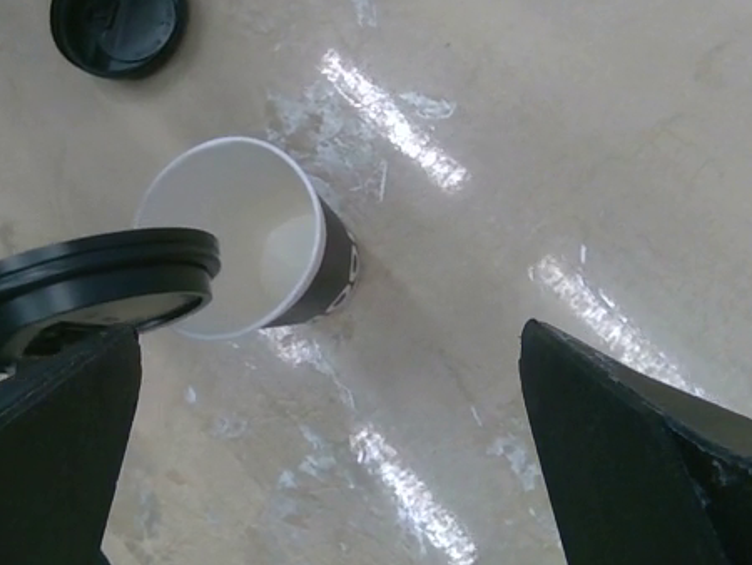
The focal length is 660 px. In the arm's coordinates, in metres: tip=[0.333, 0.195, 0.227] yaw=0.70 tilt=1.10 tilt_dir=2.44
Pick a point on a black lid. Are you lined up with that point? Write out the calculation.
Black lid: at (117, 9)
Where the gripper would land if lowered vertically: (454, 366)
Gap right in the image ≈ -0.212 m
Gap up in the image ≈ 0.235 m
Image right, in the arm's axes = (cos(yaw), sin(yaw)) = (cos(0.70), sin(0.70)) = (0.765, 0.644)
Image up, in the arm's axes = (-sin(yaw), cos(yaw)) = (-0.644, 0.765)
Move = gap right × image right + gap up × image up = -0.212 × (0.765, 0.644) + 0.235 × (-0.644, 0.765) = (-0.314, 0.043) m
Goal = tip + move = (0.333, 0.195) + (-0.314, 0.043) = (0.019, 0.238) m
Length of the move = √((-0.314)² + 0.043²) = 0.317 m
Lined up (within 0.02 m)? 0.317 ≥ 0.02, so no
